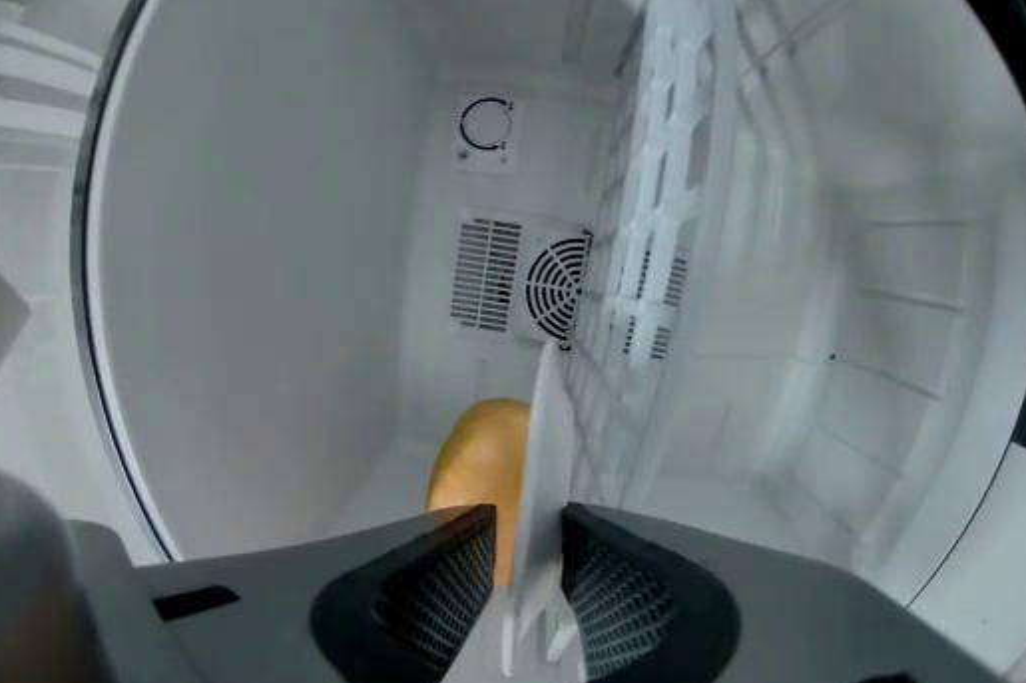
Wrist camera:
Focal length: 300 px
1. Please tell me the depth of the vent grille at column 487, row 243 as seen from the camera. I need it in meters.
I'd estimate 0.223 meters.
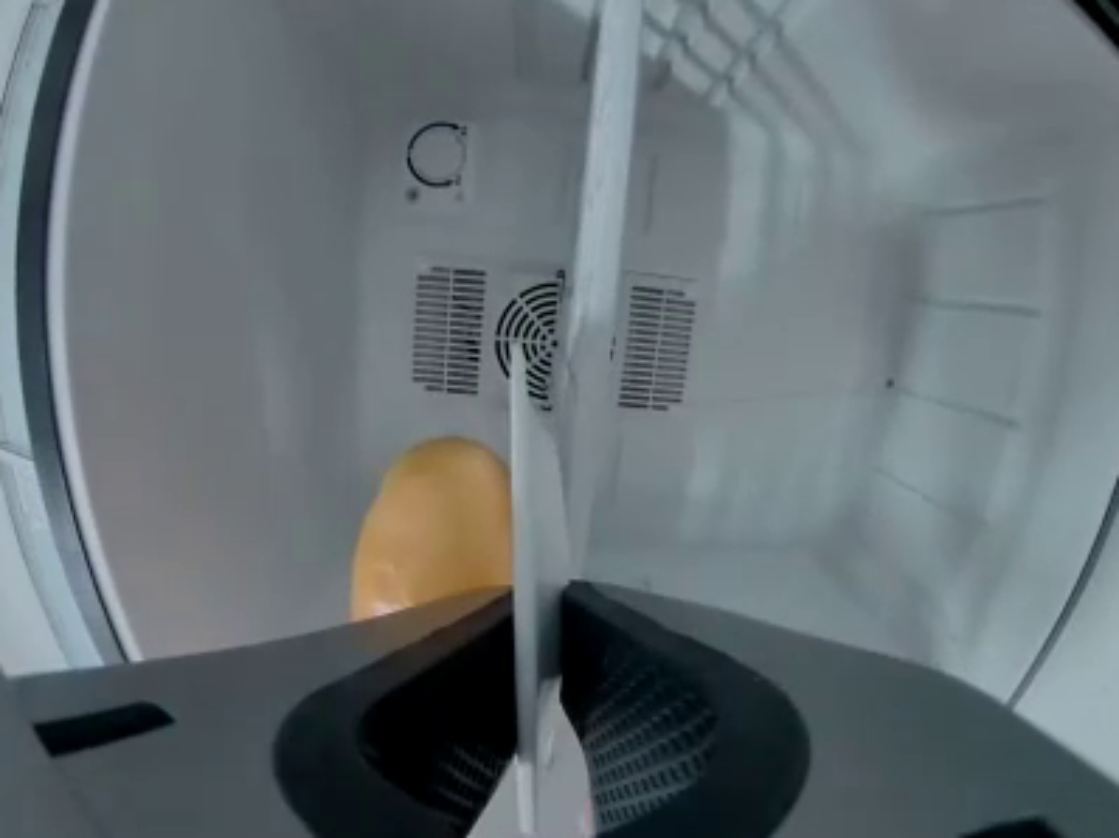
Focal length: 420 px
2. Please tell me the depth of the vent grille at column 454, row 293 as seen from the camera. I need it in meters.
I'd estimate 0.278 meters.
